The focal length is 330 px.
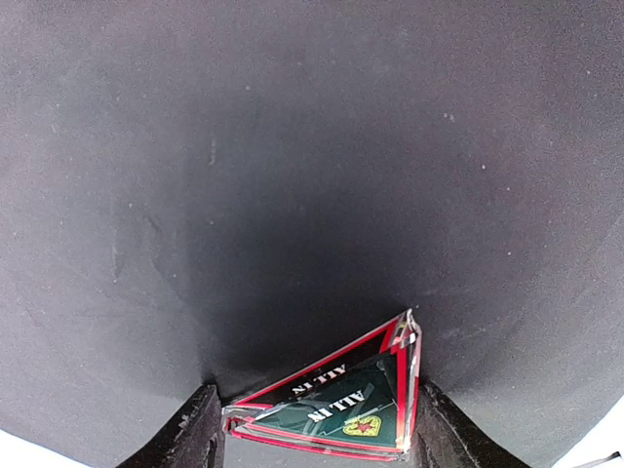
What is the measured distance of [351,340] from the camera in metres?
0.082

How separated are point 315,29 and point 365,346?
7.2 cm

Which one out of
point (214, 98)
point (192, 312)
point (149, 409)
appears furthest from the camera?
point (149, 409)

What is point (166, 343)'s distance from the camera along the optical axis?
0.273 ft

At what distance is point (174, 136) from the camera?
0.060m

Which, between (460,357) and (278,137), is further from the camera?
(460,357)

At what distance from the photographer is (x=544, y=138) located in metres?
0.061

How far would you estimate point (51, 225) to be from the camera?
67 millimetres

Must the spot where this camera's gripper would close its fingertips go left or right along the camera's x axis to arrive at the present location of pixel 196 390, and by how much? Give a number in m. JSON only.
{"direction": "left", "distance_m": 0.036}

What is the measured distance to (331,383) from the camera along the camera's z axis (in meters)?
0.082

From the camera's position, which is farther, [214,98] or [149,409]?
[149,409]

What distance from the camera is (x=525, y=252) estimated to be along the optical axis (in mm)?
73

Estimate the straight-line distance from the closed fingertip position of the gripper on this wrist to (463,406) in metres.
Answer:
0.053

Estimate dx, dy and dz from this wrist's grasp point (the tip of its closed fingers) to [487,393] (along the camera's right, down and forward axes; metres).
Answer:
(0.060, 0.005, 0.003)

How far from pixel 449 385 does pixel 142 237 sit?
0.099 metres

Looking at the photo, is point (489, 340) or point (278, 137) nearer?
point (278, 137)

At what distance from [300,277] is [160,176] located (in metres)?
0.038

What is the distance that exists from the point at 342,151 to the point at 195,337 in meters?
0.061

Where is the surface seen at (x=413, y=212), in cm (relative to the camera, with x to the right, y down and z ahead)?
(2.1, -0.4, 6.8)

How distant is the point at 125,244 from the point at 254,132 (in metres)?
0.041

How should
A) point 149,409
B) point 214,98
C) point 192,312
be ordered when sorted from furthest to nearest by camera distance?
point 149,409
point 192,312
point 214,98

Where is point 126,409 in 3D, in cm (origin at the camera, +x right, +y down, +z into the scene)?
(-7.1, 6.7, 9.9)

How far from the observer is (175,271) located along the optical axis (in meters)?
0.073

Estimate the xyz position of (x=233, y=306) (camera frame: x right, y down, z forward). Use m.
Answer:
(-0.019, 0.018, 0.077)

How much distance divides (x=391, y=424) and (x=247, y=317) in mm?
53

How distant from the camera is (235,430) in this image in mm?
92

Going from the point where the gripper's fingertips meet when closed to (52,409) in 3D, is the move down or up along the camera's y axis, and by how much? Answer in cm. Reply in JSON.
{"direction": "down", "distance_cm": 3.0}
